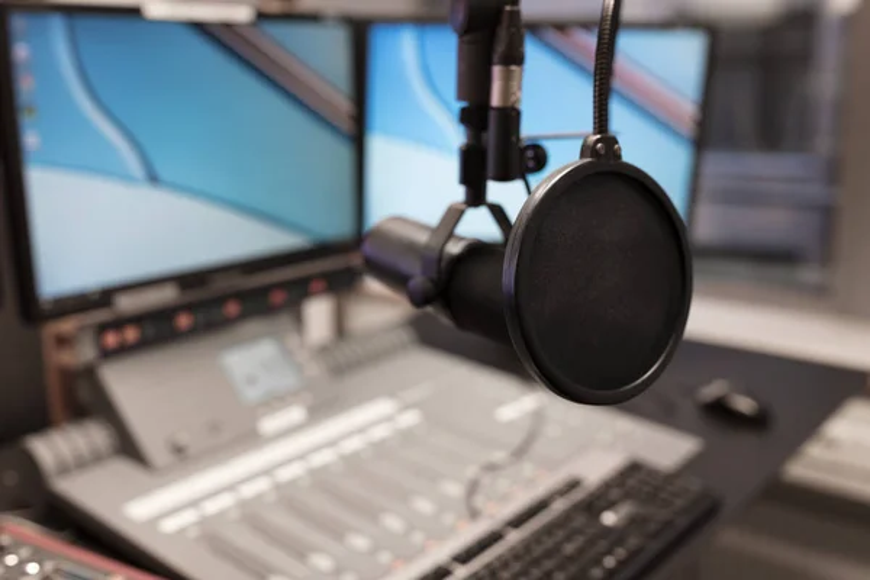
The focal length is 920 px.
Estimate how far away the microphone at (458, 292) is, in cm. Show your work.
Edge pixels: (361, 248), (503, 298)
Actual span parallel to the image plane ≈ 12.1 cm
Apparent span = √((503 − 361)² + (298 − 248)²) = 151 px
Distance from the camera = focal length × actual span ÷ apparent span = 920 × 12.1 ÷ 151 = 73.7 cm
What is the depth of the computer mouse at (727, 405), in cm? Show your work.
Edge pixels: (698, 387), (767, 422)
Actual span parallel to the image plane ≈ 11.1 cm
Apparent span = √((767 − 698)² + (422 − 387)²) = 77 px
Distance from the camera = focal length × actual span ÷ apparent span = 920 × 11.1 ÷ 77 = 132.6 cm
